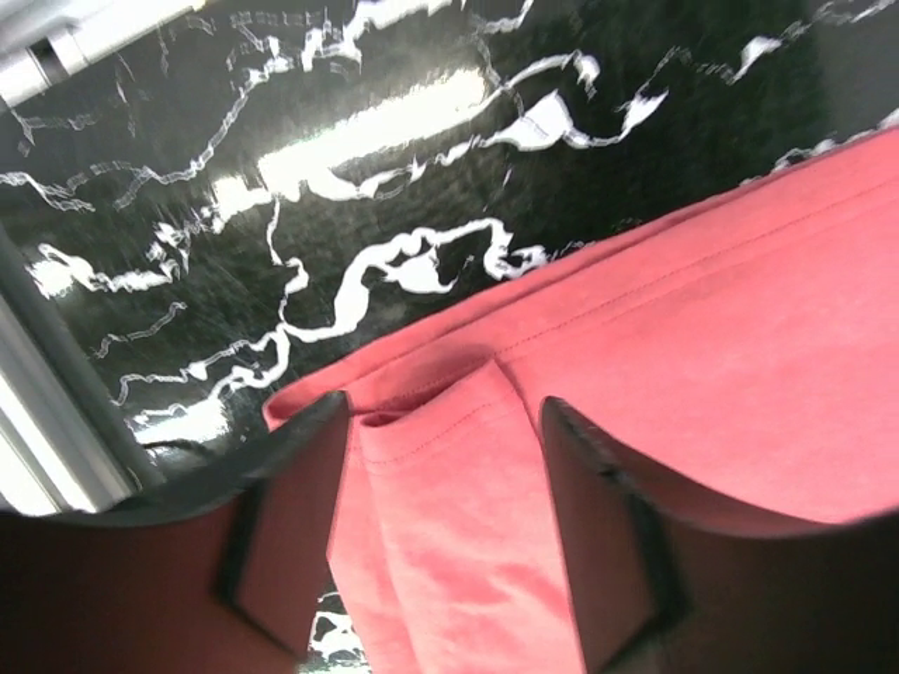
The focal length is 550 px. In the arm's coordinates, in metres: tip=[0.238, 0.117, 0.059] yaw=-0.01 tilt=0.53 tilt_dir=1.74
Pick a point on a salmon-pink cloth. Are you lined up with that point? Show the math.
Salmon-pink cloth: pixel (725, 333)
Where the gripper would land: (460, 350)
Error right in the image ≈ 0.089 m
Error up in the image ≈ 0.010 m
Image right, in the arm's axes = (cos(yaw), sin(yaw)) = (cos(-0.01), sin(-0.01)) = (1.000, -0.010)
Image up, in the arm's axes = (-sin(yaw), cos(yaw)) = (0.010, 1.000)
Move = error right * image right + error up * image up = 0.089 * (1.000, -0.010) + 0.010 * (0.010, 1.000) = (0.089, 0.009) m
Target = tip + move = (0.238, 0.117) + (0.089, 0.009) = (0.327, 0.126) m
Distance to move = sqrt(0.089^2 + 0.009^2) = 0.089 m
Lined up (within 0.02 m)? 0.089 >= 0.02, so no
